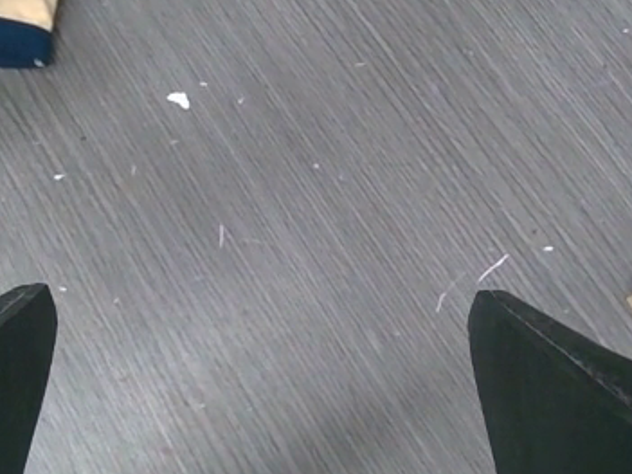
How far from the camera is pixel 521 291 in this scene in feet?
1.078

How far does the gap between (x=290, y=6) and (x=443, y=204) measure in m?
0.114

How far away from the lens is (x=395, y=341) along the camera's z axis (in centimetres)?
32.3

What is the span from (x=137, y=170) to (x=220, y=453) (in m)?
0.124

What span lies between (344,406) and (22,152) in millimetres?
178

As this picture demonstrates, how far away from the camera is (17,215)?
0.331 meters

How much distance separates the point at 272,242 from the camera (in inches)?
13.03

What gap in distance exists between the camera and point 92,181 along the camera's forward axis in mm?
335

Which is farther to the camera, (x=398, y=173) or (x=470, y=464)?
(x=398, y=173)

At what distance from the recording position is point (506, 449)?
131 mm

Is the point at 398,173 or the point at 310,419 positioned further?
the point at 398,173

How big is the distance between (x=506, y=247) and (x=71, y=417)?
19.3cm

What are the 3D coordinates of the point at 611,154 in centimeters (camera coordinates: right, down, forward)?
(12.7, -3.6, 34.2)

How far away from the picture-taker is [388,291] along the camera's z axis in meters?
0.328

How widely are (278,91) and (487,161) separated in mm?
96

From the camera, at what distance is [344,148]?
1.116ft

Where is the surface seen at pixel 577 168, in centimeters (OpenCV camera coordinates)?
(11.2, -3.0, 34.0)

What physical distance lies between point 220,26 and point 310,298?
13.1 centimetres

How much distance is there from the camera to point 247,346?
0.322 m

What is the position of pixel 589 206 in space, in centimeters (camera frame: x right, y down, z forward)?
(11.6, -1.3, 33.7)
